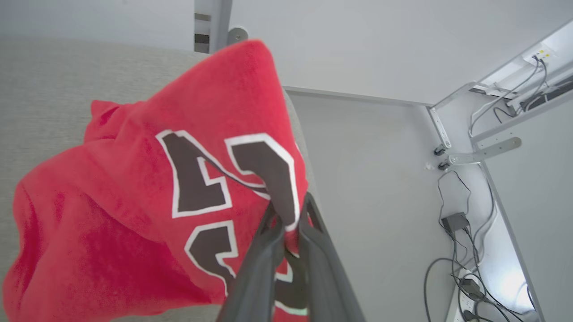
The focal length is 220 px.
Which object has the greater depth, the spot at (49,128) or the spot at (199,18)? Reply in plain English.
The spot at (199,18) sits farther back.
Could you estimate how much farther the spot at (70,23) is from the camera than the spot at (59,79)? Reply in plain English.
The spot at (70,23) is 11.3 cm farther back.
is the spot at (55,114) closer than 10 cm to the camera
no
